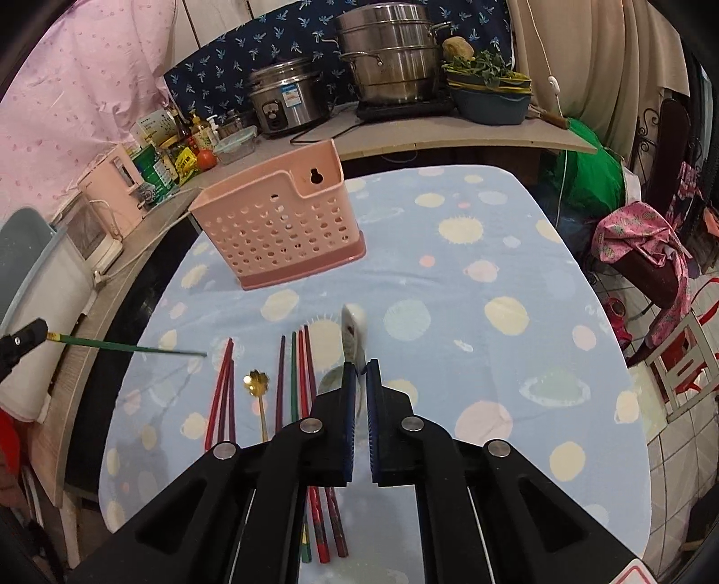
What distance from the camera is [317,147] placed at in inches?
11.51

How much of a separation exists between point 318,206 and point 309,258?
0.072 meters

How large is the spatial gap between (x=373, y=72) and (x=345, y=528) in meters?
0.877

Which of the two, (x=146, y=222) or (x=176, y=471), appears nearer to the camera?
(x=176, y=471)

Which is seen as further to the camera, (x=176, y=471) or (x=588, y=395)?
(x=176, y=471)

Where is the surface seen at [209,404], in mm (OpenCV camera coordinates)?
(-173, 117, 269)

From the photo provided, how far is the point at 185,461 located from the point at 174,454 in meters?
0.022

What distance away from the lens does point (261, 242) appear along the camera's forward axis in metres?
0.317

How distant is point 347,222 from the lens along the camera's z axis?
32.0cm

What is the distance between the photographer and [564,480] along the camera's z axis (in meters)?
0.143

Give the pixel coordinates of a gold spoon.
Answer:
(257, 387)

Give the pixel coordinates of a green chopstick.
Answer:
(130, 347)

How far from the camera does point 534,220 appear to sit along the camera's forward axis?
33.4cm

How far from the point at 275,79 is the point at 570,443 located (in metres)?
1.024

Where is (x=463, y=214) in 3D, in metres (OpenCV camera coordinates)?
(0.148, -0.126, 0.370)

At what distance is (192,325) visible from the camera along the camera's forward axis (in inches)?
14.17

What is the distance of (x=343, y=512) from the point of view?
0.177m

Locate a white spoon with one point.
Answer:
[355, 333]

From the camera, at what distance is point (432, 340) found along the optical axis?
258 millimetres

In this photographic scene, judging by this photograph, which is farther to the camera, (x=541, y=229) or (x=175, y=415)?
(x=541, y=229)
